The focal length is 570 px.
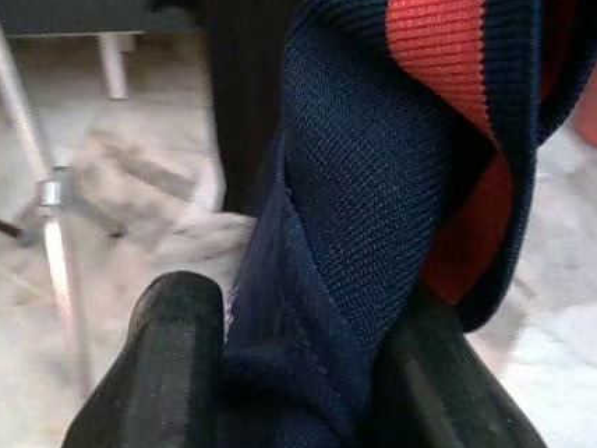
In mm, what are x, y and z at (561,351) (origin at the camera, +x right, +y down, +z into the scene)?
(427, 209, 948)

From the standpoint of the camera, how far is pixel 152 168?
1195 mm

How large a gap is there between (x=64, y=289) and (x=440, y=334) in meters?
0.716

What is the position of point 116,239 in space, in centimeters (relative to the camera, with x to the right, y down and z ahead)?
(-34.5, 2.9, 103.9)

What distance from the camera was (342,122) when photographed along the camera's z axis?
0.074 metres

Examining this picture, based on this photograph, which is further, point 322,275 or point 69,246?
point 69,246

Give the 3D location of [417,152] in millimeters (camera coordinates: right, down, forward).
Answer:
(14, -9, 71)

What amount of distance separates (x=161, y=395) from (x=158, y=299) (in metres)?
0.021

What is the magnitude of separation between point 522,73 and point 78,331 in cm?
74.4

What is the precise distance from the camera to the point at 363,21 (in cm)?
7.2

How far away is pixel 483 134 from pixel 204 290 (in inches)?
1.68

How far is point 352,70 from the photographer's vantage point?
7.4cm

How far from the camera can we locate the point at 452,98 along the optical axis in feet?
0.221

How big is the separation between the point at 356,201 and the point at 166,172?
1.157 metres

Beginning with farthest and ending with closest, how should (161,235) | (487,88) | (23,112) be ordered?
(161,235) > (23,112) > (487,88)

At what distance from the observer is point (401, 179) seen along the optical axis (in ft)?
0.232

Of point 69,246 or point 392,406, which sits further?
point 69,246

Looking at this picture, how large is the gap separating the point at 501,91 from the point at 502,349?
956mm

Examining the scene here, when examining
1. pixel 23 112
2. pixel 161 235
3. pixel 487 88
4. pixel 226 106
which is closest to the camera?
pixel 487 88

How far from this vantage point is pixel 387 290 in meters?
0.070

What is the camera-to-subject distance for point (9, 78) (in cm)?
59.7

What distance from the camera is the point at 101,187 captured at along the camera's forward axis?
1141mm
